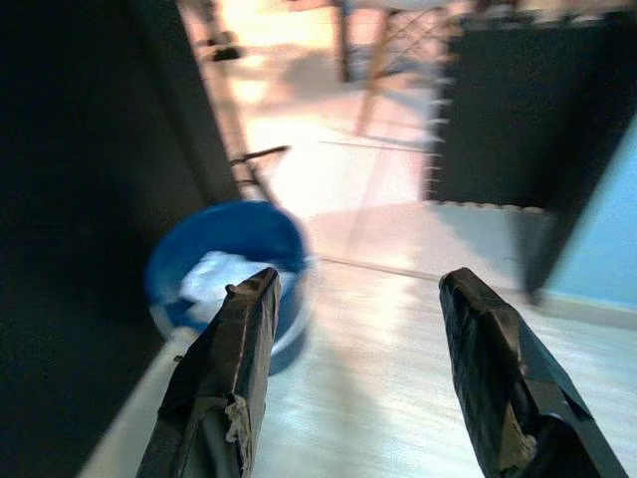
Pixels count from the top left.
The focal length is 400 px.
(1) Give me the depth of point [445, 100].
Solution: Point [445, 100] sits about 32.6 inches away.
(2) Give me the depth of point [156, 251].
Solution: Point [156, 251] sits about 29.2 inches away.
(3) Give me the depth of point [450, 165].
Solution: Point [450, 165] sits about 38.5 inches away.
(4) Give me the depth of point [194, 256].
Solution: Point [194, 256] sits about 33.2 inches away.
